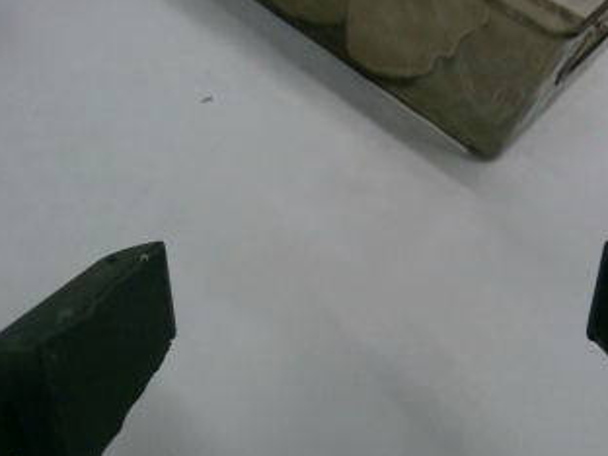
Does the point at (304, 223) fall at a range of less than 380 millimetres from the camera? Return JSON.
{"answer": true}
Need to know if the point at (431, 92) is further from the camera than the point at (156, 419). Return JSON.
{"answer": true}
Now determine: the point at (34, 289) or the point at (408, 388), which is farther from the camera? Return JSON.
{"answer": "point at (34, 289)"}
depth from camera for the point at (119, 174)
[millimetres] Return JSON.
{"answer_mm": 214}
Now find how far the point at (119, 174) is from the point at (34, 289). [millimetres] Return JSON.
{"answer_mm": 63}
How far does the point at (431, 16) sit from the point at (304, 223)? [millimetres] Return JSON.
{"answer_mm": 105}
